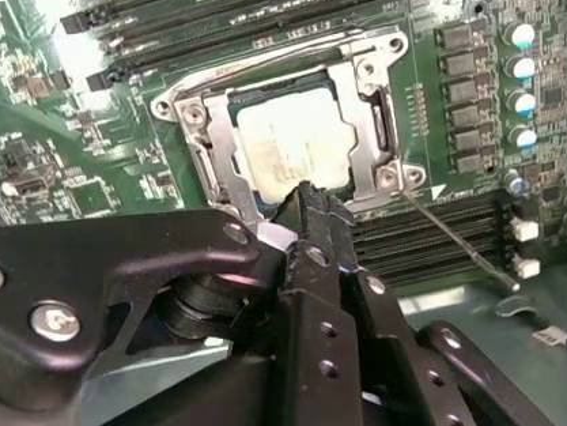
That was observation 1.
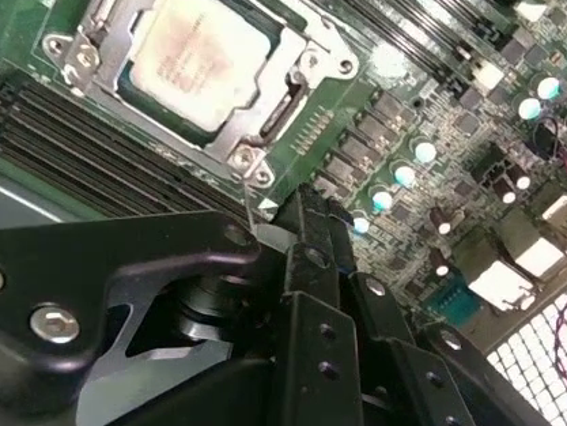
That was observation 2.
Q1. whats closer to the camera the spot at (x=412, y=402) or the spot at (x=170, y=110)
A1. spot at (x=412, y=402)

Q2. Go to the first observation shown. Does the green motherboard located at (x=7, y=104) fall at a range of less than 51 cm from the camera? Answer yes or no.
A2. Yes

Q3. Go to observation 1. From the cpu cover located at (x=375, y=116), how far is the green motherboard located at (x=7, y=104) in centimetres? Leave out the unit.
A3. 14.8

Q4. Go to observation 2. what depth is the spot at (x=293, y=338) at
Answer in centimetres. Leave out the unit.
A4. 8.5

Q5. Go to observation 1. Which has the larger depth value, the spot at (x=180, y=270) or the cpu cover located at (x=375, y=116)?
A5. cpu cover located at (x=375, y=116)

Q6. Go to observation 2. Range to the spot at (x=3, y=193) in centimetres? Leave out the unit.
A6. 22.5

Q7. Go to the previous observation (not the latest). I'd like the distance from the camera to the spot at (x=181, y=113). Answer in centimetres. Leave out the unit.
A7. 21.6

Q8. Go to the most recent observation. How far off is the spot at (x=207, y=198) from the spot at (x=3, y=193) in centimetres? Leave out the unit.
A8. 8.5

